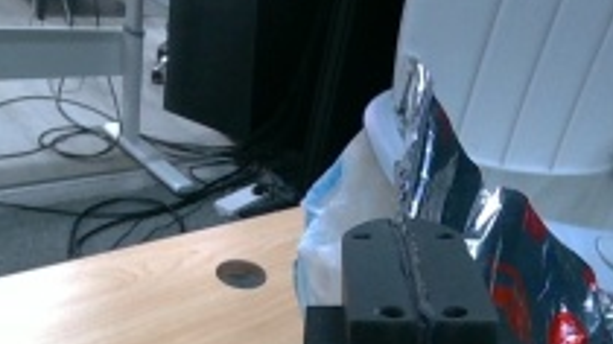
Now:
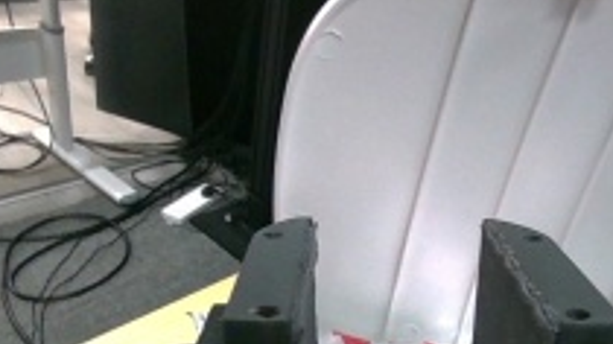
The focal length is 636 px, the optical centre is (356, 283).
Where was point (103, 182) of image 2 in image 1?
[163, 173]
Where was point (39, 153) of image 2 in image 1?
[106, 144]
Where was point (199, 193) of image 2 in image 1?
[250, 191]
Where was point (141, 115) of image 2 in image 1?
[204, 117]
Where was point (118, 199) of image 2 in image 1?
[175, 189]
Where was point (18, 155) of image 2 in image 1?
[88, 145]
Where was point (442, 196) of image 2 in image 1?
[505, 41]
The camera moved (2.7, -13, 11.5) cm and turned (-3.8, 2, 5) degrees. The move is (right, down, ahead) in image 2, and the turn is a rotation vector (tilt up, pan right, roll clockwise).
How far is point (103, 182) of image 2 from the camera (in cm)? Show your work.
Same point in image 1: (163, 173)
Lens distortion: small
Without the rotation = (163, 173) rotated by (3.8, -2, -5) degrees = (125, 146)
Disparity in y = 146 − 182 = -36 px
Pixels from centre = 146 − 283 = -137 px
Depth = (focal length × move down − pixels from centre × move ahead) ÷ disparity = (636 × (-13) − (-137) × 11.5) ÷ (-36) = (-8268 − (-1575.5)) ÷ (-36) = -6692.5 ÷ (-36) = 185.9 cm
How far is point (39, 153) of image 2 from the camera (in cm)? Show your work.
Same point in image 1: (106, 144)
Lens distortion: small
Without the rotation = (106, 144) rotated by (3.8, -2, -5) degrees = (62, 121)
Disparity in y = 121 − 153 = -32 px
Pixels from centre = 121 − 283 = -162 px
Depth = (focal length × move down − pixels from centre × move ahead) ÷ disparity = (636 × (-13) − (-162) × 11.5) ÷ (-32) = (-8268 − (-1863)) ÷ (-32) = -6405 ÷ (-32) = 200.2 cm
